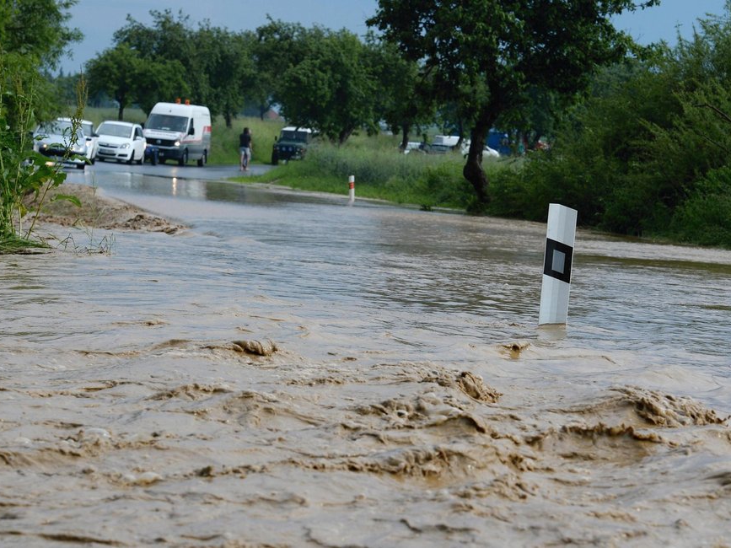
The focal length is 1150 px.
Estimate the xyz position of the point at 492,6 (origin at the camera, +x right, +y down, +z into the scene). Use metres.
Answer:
(3.14, -6.61, 28.44)

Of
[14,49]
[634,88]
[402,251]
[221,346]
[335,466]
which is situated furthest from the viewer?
[14,49]

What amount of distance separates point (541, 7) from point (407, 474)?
27.1 metres

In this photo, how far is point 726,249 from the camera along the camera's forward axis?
66.1 feet

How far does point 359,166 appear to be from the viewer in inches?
1614

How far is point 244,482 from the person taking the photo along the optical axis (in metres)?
3.49

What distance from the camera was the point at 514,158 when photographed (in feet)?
105

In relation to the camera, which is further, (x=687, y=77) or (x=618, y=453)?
(x=687, y=77)

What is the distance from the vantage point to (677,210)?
908 inches

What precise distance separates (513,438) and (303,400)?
0.91 m

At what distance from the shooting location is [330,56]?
6648 cm

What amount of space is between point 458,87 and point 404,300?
23.0 metres

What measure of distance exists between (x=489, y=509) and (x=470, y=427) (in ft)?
3.03

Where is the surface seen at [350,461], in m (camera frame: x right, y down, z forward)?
(-0.05, 0.61, 3.77)

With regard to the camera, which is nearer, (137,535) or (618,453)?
(137,535)

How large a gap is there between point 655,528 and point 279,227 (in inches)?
575

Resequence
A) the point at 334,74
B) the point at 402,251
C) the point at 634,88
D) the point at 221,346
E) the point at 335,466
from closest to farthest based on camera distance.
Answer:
the point at 335,466 < the point at 221,346 < the point at 402,251 < the point at 634,88 < the point at 334,74

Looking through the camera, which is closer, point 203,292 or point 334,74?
point 203,292

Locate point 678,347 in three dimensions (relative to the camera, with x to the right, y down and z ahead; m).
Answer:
(1.91, 0.45, 7.06)

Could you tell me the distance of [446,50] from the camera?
30.2 metres

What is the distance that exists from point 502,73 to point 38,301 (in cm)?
2311

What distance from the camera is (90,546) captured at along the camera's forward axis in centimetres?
287

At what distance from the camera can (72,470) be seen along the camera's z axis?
3519 mm
